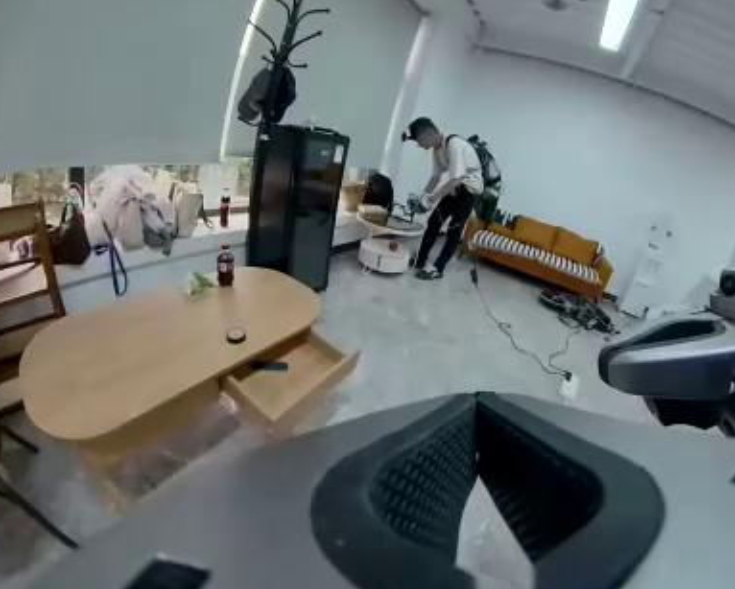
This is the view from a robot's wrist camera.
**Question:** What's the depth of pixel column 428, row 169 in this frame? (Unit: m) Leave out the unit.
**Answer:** 3.25

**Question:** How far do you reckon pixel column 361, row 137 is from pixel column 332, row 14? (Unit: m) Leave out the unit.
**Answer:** 1.09

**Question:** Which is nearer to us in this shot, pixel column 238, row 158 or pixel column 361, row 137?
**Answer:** pixel column 238, row 158

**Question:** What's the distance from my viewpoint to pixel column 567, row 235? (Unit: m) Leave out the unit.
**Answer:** 2.75

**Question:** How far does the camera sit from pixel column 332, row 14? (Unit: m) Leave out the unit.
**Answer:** 1.58

